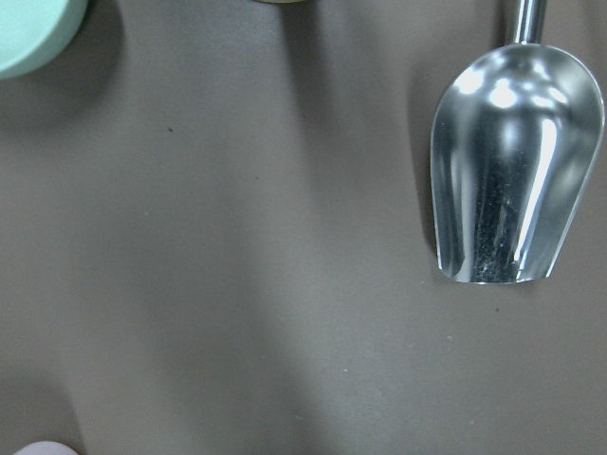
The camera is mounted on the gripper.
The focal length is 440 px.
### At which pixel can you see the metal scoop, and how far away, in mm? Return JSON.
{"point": [517, 171], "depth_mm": 277}

